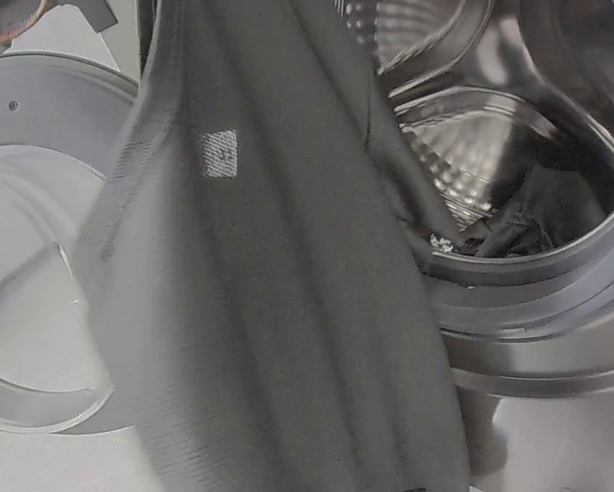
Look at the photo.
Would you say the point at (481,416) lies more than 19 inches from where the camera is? No.
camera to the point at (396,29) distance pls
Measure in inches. Approx. 19.4 inches.
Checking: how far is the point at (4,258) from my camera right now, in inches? Approx. 12.5 inches.
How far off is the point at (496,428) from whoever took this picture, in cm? Approx. 33.6 centimetres.
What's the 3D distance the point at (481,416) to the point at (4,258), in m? Approx. 0.518 metres.
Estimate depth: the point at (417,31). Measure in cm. Approx. 47.0 centimetres.
